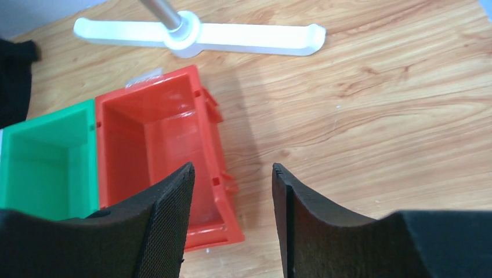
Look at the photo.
**Relative to my gripper, is the red bin at 159,117 on the left or the right?**
left

**How far should you strafe to line up with the green plastic bin at 48,166?**
left by 244 millimetres

**Forward gap along the gripper's pointing direction between gripper tips and the green plastic bin at 48,166?**
94 millimetres

